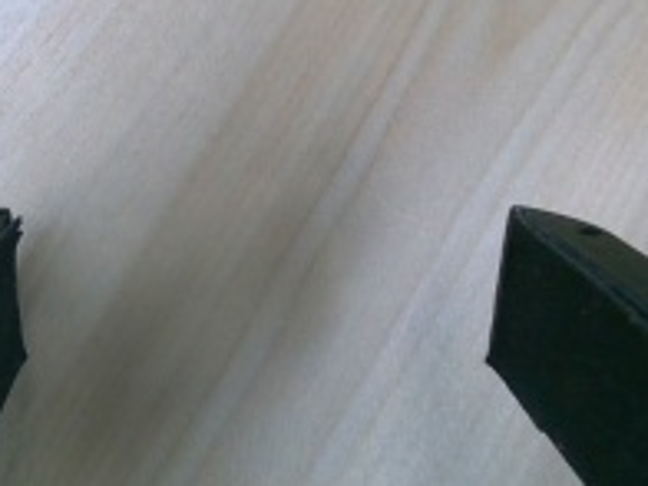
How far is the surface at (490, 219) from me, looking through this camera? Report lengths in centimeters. 14.3
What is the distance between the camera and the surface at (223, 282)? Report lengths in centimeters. 12.4
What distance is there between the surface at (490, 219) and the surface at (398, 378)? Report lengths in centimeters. 3.5
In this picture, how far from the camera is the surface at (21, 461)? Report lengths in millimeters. 111
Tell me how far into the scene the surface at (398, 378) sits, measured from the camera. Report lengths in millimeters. 136
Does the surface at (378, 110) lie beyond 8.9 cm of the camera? yes
